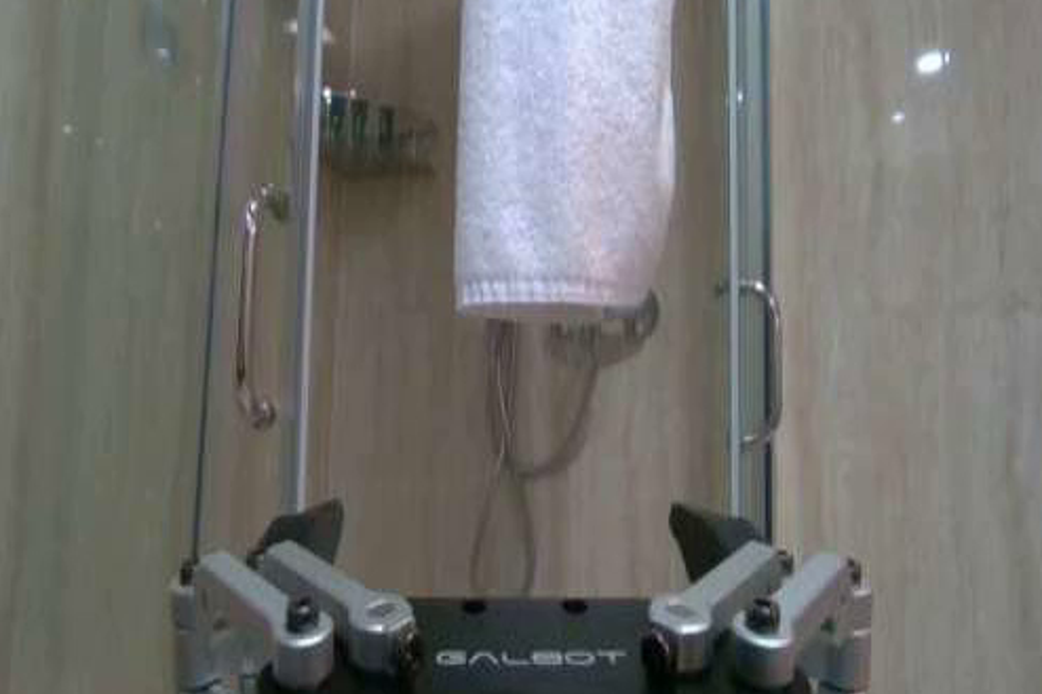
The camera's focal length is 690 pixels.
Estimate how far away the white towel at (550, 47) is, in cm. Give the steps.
Physical span ≈ 15.6 cm
Edge pixels: (463, 45), (669, 50)
Span in pixels = √((669 - 463)² + (50 - 45)²) = 206 px
Distance from the camera = focal length · physical span / span in pixels = 690 · 15.6 / 206 = 52.3 cm
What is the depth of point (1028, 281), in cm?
103.4
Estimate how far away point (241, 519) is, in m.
0.54
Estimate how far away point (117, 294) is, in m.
0.61
